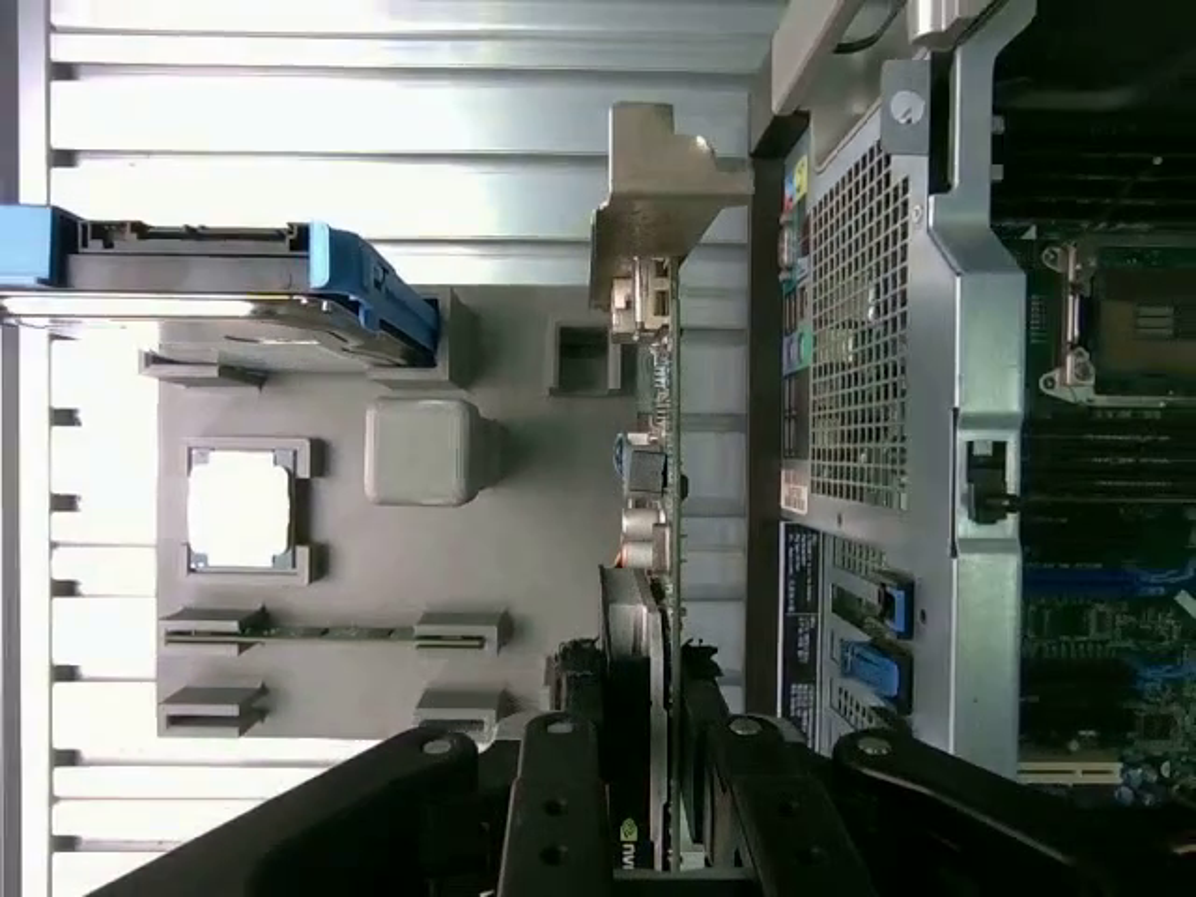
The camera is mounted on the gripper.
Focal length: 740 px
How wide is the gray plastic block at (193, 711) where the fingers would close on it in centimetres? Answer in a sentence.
The true width of the gray plastic block at (193, 711) is 2.2 cm.
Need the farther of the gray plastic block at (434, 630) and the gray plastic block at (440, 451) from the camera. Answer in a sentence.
Of the gray plastic block at (434, 630) and the gray plastic block at (440, 451), the one farther from the camera is the gray plastic block at (434, 630).
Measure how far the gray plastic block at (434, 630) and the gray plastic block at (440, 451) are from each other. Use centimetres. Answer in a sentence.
The distance of the gray plastic block at (434, 630) from the gray plastic block at (440, 451) is about 14.3 cm.
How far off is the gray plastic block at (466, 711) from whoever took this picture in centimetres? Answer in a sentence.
From the lens, the gray plastic block at (466, 711) is about 31.5 cm away.
